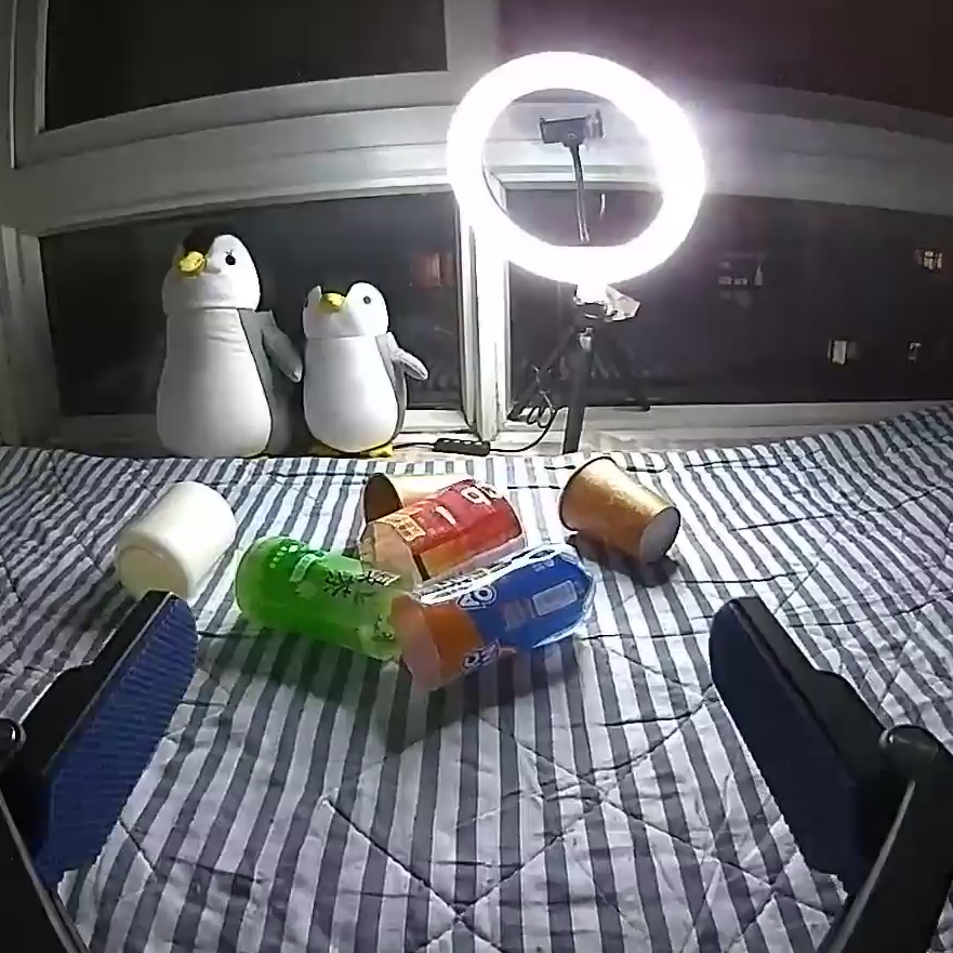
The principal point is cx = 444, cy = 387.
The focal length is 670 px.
Give the brown cup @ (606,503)'s coordinates in the camera frame, in centimeters, with axes x right, y down, z forward. Answer: (12.8, 7.6, 53.4)
What is the position of the green bottle in centimeters, measured from the camera along the axes x right, y down, z forward? Answer: (-10.6, 11.9, 43.4)
